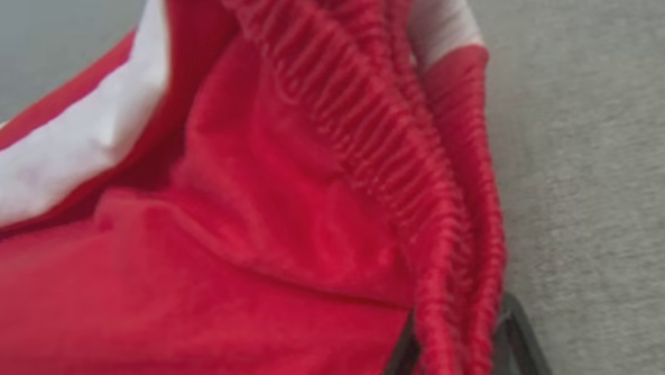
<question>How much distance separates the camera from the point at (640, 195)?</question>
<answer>4 in</answer>
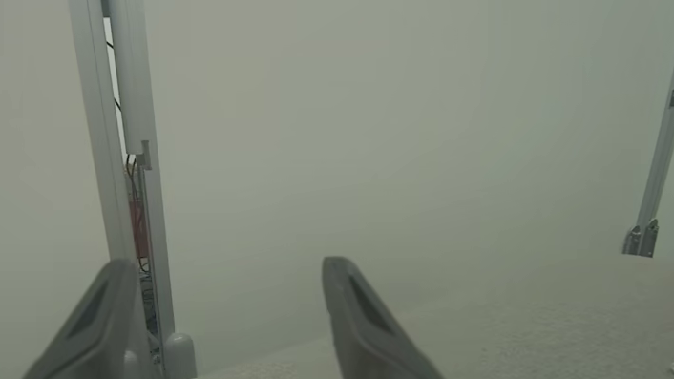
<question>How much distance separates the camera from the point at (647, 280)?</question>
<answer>21 in</answer>
